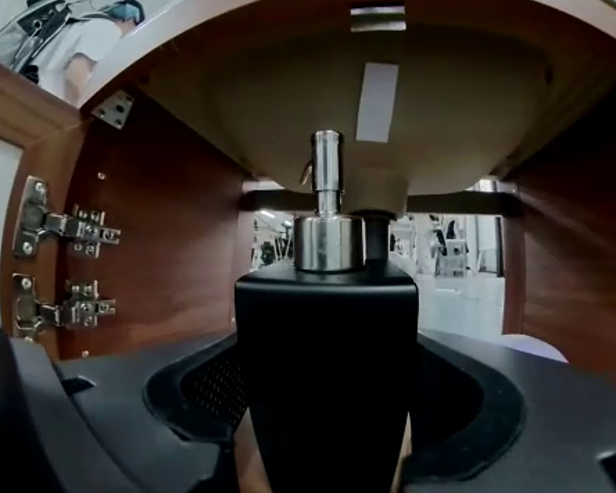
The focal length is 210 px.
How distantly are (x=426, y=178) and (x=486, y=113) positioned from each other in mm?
87

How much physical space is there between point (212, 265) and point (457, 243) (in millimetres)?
4808

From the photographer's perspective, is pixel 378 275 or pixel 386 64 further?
pixel 386 64

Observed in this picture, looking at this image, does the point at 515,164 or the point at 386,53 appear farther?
the point at 515,164

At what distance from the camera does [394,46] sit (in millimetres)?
95

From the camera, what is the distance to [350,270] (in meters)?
0.097

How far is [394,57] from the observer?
0.102 m

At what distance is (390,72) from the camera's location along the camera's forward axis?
0.364ft

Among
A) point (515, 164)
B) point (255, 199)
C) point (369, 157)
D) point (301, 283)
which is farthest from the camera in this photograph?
point (255, 199)

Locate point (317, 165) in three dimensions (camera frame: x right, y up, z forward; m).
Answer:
(0.004, 0.040, 0.099)

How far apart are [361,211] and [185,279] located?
0.279m

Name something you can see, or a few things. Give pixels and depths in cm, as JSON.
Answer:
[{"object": "black soap dispenser", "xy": [326, 382], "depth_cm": 8.3}]

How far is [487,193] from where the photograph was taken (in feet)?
1.022

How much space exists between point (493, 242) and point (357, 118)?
512.1 centimetres

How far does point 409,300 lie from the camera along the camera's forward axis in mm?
76

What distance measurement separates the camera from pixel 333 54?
0.110m

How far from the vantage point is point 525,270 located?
252 millimetres

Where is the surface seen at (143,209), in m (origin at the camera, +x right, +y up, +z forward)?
(-0.207, 0.042, 0.229)
